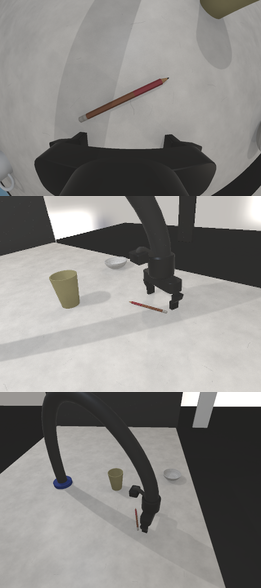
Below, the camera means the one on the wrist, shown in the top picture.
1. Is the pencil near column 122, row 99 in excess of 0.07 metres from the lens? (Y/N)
Y.
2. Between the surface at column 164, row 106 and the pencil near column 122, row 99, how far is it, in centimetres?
Approximately 4.8 centimetres.
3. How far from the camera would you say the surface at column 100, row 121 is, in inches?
4.9 inches, roughly.
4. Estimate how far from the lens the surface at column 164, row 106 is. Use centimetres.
Estimated at 12.5 centimetres.
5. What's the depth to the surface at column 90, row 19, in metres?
Roughly 0.117 metres.
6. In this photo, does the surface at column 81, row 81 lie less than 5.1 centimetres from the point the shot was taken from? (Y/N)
N.
